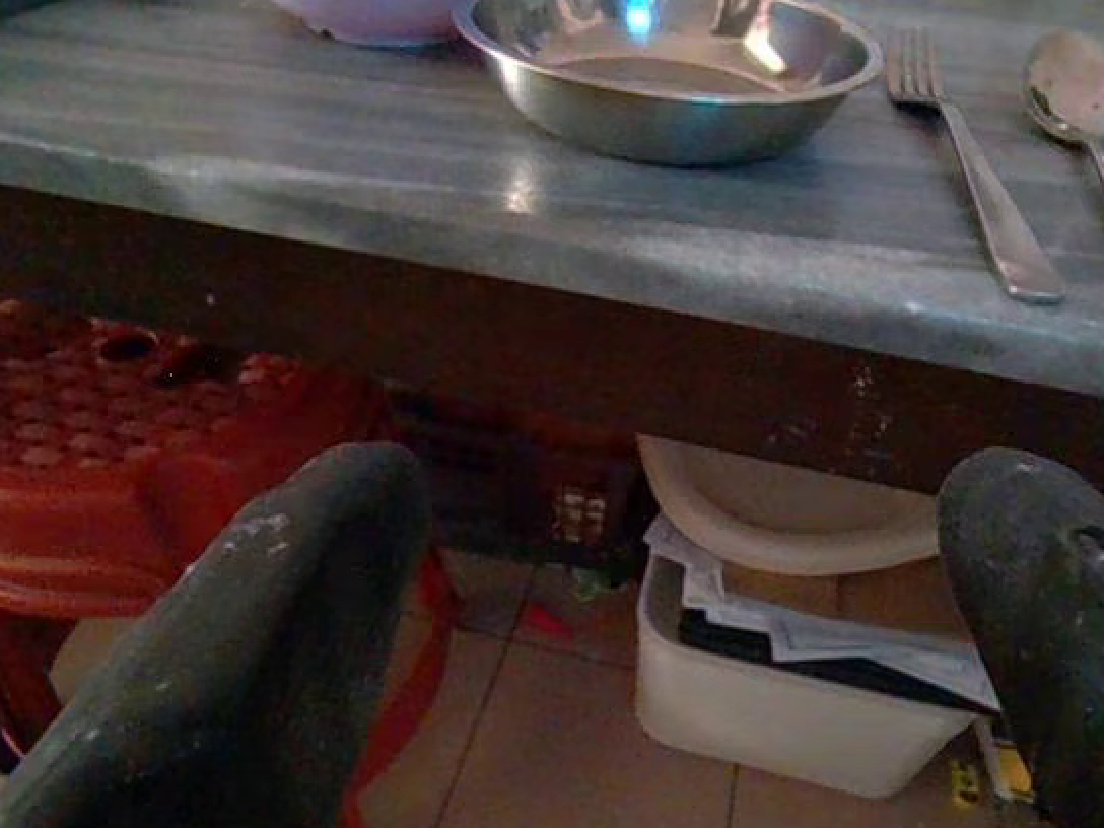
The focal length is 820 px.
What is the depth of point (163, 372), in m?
0.54
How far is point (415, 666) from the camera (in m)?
0.77
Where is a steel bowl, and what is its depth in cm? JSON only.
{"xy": [664, 67], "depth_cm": 30.8}
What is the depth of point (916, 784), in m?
0.84
